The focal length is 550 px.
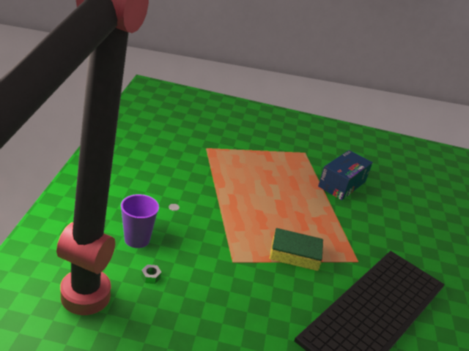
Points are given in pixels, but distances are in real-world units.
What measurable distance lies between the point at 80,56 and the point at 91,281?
1.411ft

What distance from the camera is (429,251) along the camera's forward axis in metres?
1.25

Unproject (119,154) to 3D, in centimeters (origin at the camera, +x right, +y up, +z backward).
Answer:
(-28.5, 5.2, -136.6)

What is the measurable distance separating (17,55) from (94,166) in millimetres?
3239

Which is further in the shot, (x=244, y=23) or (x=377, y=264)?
(x=244, y=23)

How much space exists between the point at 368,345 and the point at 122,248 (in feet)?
1.64

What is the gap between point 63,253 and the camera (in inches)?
35.18

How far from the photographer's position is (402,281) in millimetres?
1130

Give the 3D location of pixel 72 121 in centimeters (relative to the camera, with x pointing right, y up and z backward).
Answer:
(-92.1, 31.0, -314.1)

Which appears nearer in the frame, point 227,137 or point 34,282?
point 34,282

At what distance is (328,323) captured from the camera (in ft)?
3.30

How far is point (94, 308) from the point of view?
947 mm

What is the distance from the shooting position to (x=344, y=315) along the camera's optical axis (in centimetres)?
102.8

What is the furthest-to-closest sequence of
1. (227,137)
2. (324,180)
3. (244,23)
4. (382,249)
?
(244,23)
(227,137)
(324,180)
(382,249)

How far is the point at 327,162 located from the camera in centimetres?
149.6

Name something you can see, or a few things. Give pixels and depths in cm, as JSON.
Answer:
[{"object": "nut", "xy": [151, 277], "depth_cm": 102.7}, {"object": "box", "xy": [344, 174], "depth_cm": 133.9}]

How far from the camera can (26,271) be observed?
3.319 ft

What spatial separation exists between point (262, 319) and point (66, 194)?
513 mm
